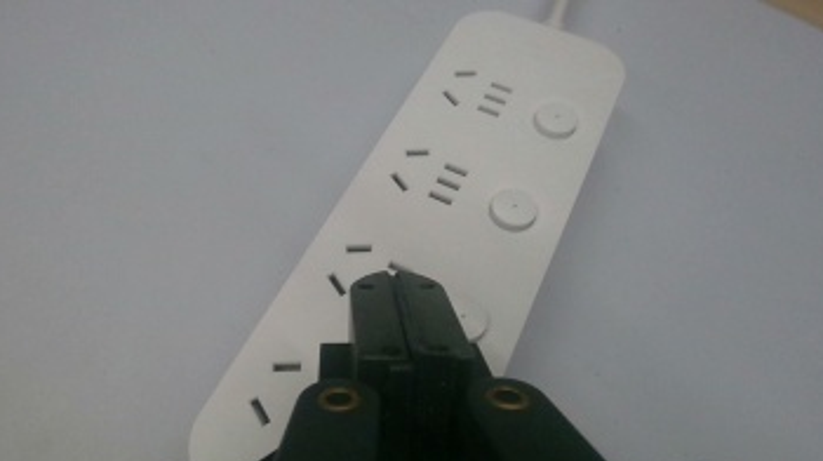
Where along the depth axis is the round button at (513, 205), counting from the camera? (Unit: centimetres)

Looks like 15.9 centimetres.

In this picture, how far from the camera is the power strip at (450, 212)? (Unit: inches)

About 6.3 inches from the camera.

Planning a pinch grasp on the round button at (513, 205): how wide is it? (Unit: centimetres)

1.4 centimetres, roughly.

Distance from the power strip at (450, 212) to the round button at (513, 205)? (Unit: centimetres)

That's roughly 2.0 centimetres.

